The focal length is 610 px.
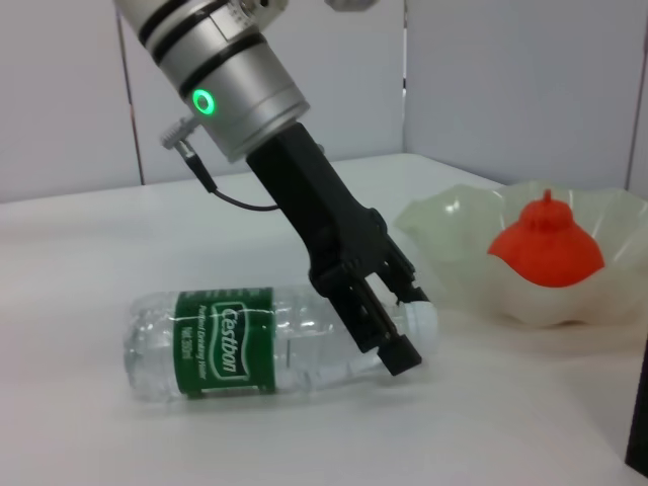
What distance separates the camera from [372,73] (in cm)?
91.6

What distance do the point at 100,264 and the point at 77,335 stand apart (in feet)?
0.454

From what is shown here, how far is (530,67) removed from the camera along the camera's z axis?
71.8 centimetres

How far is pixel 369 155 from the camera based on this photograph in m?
0.965

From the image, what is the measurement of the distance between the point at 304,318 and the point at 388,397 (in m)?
0.068

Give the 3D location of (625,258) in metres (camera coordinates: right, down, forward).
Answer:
(0.233, 0.011, 0.491)

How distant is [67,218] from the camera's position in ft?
2.298

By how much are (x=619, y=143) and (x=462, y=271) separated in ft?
1.065

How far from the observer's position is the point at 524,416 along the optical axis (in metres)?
0.334

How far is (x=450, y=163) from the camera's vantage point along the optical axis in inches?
35.10

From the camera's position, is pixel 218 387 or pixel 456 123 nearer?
pixel 218 387

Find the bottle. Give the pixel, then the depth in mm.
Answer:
(254, 339), 331 mm

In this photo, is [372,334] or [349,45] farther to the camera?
[349,45]

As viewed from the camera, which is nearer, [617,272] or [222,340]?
[222,340]

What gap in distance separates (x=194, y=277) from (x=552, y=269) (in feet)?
0.952

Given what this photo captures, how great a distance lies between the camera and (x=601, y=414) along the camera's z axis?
33.4 cm

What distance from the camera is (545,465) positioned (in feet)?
0.976

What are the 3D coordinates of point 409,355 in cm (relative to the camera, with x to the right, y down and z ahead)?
(4.0, 5.7, 31.1)
